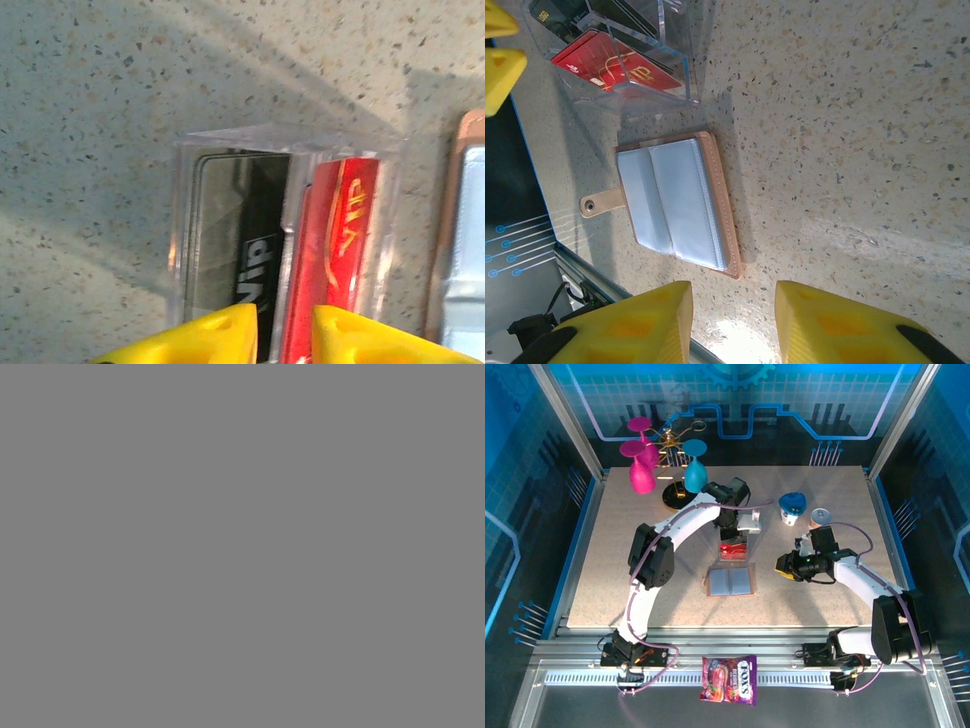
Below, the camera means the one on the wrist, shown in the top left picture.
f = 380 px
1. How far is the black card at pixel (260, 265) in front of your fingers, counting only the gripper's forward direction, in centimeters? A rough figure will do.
~3 centimeters
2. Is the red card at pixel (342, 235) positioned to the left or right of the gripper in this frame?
right
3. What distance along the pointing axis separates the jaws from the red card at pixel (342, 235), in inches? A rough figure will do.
~2 inches
